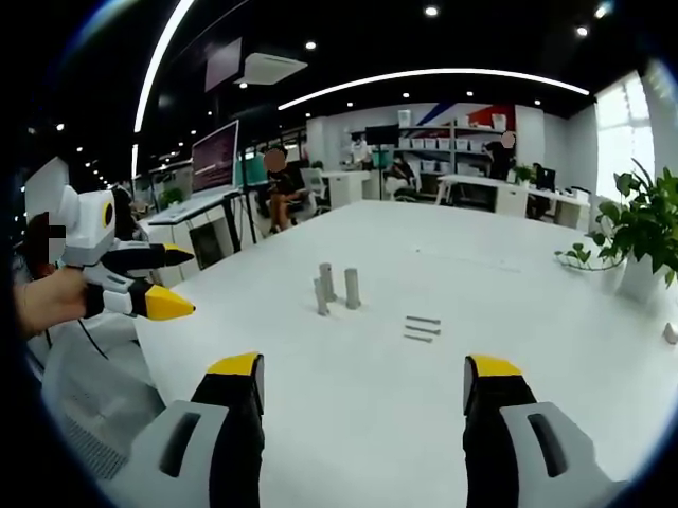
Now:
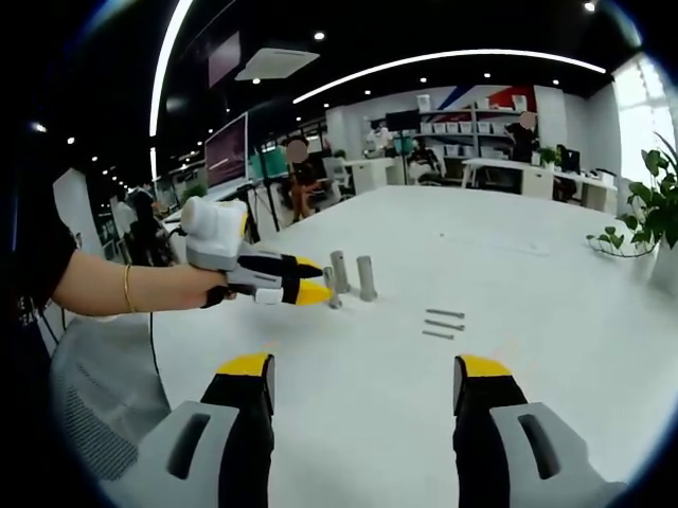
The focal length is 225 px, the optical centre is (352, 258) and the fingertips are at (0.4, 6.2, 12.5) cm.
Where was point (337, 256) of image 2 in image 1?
[326, 268]
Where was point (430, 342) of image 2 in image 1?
[410, 346]
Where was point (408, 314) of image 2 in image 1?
[389, 321]
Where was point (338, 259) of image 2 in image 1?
[326, 271]
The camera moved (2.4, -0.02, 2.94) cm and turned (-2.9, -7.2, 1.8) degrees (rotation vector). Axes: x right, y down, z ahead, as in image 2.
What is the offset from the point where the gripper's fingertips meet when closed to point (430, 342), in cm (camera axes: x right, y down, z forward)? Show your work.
Match in image 1: (410, 346)
Lens distortion: too large to triangulate
Estimated depth ≈ 23.6 cm
Right of the camera ≈ 8.9 cm
Down from the camera ≈ 9.7 cm
From the fingertips = (right, down, depth) − fingertips = (8.9, 9.7, 23.6) − (0.4, 6.2, 12.5) = (8.5, 3.5, 11.1) cm
Would closing now pinch that exact spot? no
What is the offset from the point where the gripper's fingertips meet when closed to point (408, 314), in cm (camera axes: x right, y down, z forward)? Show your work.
Match in image 1: (389, 321)
Lens distortion: too large to triangulate
Estimated depth ≈ 28.4 cm
Right of the camera ≈ 7.3 cm
Down from the camera ≈ 7.4 cm
From the fingertips = (right, down, depth) − fingertips = (7.3, 7.4, 28.4) − (0.4, 6.2, 12.5) = (6.9, 1.2, 15.9) cm
Would closing now pinch that exact spot? no
